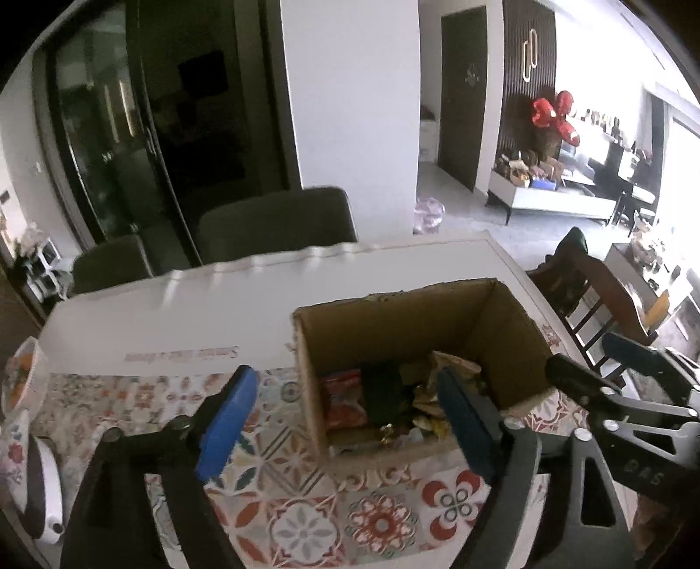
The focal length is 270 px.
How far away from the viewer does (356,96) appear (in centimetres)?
92.9

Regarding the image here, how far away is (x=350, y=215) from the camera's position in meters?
0.60

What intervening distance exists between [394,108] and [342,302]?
115.2 centimetres

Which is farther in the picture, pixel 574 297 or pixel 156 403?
pixel 574 297

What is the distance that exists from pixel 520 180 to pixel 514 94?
82.1 centimetres

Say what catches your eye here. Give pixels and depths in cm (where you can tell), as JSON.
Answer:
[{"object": "patterned bowl", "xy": [22, 372]}, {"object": "patterned tablecloth", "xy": [306, 521], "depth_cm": 22.7}, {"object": "white table", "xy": [174, 315], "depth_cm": 46.4}, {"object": "white appliance", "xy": [42, 494]}, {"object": "open cardboard box", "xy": [502, 332], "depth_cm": 27.6}]

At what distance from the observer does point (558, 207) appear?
1.85 m

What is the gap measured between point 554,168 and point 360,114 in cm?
200.6

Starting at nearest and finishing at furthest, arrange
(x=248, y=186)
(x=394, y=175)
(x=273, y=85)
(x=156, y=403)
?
(x=156, y=403)
(x=273, y=85)
(x=394, y=175)
(x=248, y=186)

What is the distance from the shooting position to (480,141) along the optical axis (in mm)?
2074

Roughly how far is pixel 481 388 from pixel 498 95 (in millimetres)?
2482

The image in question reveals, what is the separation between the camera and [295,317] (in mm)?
250

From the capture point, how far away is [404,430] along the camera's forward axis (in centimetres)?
29.0

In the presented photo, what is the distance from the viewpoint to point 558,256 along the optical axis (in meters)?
0.53

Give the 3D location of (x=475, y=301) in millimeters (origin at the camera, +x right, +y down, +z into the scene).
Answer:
(151, 5, 290)

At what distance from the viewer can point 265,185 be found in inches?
52.82

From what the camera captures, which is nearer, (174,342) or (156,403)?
(156,403)

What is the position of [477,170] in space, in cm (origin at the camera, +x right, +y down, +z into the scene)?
(130.8, -126.4, 224.1)
